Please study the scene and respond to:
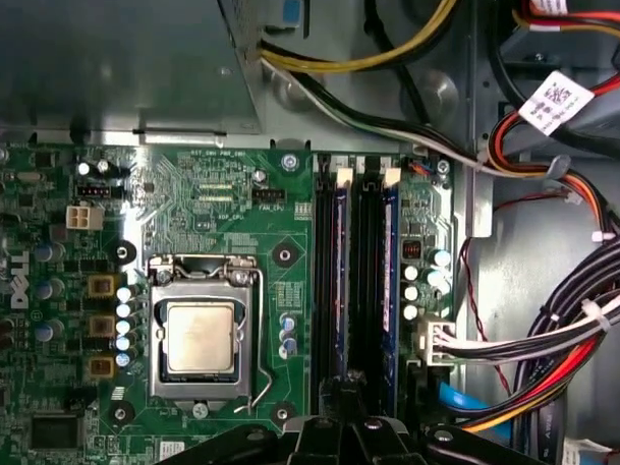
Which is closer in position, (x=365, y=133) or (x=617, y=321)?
(x=617, y=321)

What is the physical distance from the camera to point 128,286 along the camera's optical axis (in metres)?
0.18

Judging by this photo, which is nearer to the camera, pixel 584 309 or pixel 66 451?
pixel 584 309

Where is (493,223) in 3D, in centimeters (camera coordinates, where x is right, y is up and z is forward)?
(9.6, 0.5, 21.0)

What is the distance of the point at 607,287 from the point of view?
0.465 feet

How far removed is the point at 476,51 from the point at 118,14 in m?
0.17

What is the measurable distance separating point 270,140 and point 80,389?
0.15 metres

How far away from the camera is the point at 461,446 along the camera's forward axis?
0.10 m

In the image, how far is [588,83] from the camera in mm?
203

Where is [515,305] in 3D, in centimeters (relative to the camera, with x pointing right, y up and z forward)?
(10.8, -3.9, 20.9)

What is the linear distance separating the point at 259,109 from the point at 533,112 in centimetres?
10.5

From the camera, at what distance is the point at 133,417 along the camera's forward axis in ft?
0.61

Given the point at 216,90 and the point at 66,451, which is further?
the point at 66,451

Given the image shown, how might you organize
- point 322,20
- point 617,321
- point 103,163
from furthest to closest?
point 322,20
point 103,163
point 617,321

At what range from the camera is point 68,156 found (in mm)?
186

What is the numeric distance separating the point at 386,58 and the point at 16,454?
9.33 inches

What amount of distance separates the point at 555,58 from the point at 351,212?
0.411ft

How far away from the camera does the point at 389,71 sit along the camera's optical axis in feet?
0.67

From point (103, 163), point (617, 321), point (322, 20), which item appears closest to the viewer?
point (617, 321)

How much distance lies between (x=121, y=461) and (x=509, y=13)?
0.26 meters

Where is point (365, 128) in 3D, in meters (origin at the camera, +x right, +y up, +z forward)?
(0.026, 0.048, 0.187)

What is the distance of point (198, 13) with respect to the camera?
90 millimetres

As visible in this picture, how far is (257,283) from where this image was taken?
0.615 ft
